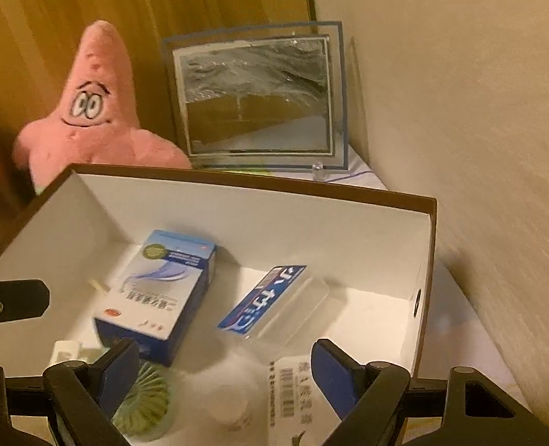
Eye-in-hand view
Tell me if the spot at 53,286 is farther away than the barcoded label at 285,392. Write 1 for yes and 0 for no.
1

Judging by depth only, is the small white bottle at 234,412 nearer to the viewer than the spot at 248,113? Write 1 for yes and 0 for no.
1

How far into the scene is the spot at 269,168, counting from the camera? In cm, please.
47.1

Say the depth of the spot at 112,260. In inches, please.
15.8

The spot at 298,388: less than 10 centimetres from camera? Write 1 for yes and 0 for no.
0

